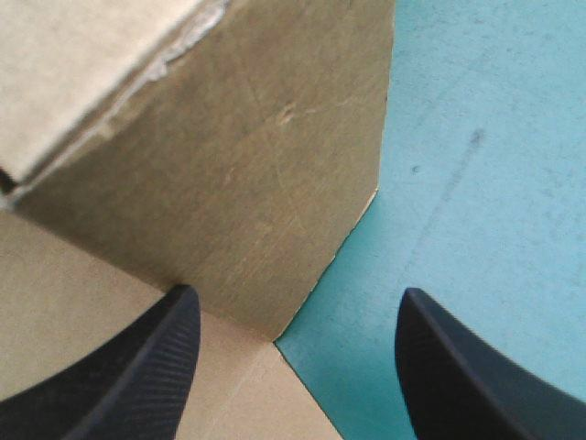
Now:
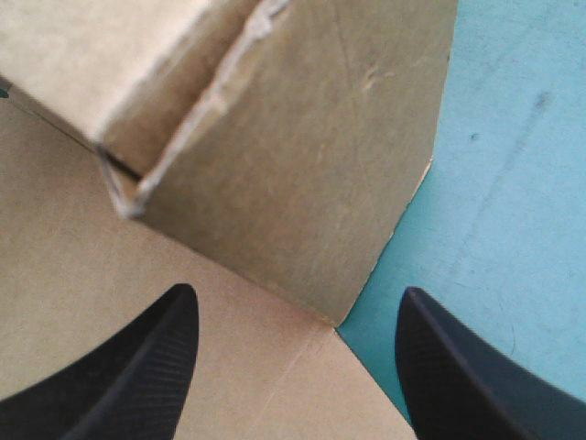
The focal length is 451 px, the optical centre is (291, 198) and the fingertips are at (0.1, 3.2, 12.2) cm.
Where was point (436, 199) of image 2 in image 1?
[379, 227]
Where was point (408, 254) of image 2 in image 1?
[353, 279]
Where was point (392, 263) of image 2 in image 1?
[335, 287]
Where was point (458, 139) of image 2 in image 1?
[400, 171]
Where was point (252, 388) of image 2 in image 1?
[196, 413]
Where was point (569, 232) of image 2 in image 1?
[501, 261]
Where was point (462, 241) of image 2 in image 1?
[403, 268]
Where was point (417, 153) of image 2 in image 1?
[356, 182]
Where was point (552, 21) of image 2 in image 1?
[487, 64]
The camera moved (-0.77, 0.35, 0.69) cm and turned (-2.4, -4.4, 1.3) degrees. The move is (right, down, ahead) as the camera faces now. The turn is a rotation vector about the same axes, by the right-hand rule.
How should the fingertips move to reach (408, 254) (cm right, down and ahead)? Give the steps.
In image 1: (353, 279)
Lens distortion: small
With the camera's turn undone = (353, 279) rotated by (2.4, 4.4, -1.3) degrees = (390, 259)
Parallax in x = 390 − 408 = -18 px
Pixels from centre = 390 − 291 = 99 px
Depth = (focal length × move right − pixels from centre × move ahead) / parallax = (451 × (-0.77) − 99 × 0.69) / (-18) = (-347.27 − 68.31) / (-18) = -415.58 / (-18) = 23.1 cm
Right of the camera = (x − centre x) × depth / focal length = (408 − 291) × 23.1 / 451 = 6.0 cm
Down from the camera = (y − centre y) × depth / focal length = (254 − 198) × 23.1 / 451 = 2.9 cm
Offset = (right, down, depth) − fingertips = (6.0, 2.9, 23.1) − (0.1, 3.2, 12.2) = (5.9, -0.3, 10.9) cm
Would closing now pinch that exact spot? no
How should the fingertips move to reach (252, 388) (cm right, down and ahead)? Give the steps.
In image 1: (196, 413)
Lens distortion: small
With the camera's turn undone = (196, 413) rotated by (2.4, 4.4, -1.3) degrees = (238, 389)
Parallax in x = 238 − 252 = -14 px
Pixels from centre = 238 − 291 = -53 px
Depth = (focal length × move right − pixels from centre × move ahead) / parallax = (451 × (-0.77) − (-53) × 0.69) / (-14) = (-347.27 − (-36.57)) / (-14) = -310.7 / (-14) = 22.2 cm
Right of the camera = (x − centre x) × depth / focal length = (252 − 291) × 22.2 / 451 = -1.9 cm
Down from the camera = (y − centre y) × depth / focal length = (388 − 198) × 22.2 / 451 = 9.4 cm
Offset = (right, down, depth) − fingertips = (-1.9, 9.4, 22.2) − (0.1, 3.2, 12.2) = (-2.0, 6.2, 10.0) cm
Would closing now pinch that exact spot? no
